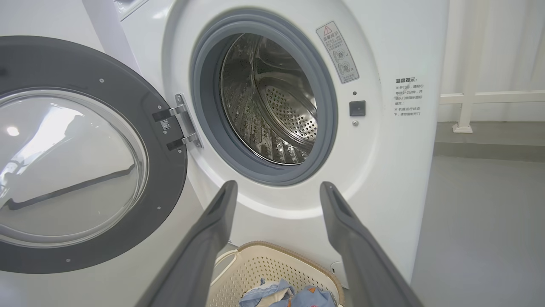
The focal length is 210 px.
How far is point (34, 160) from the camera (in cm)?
36.7
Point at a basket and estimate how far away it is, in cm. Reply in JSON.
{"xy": [264, 260], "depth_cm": 57.6}
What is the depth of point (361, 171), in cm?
35.0
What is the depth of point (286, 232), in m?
0.521
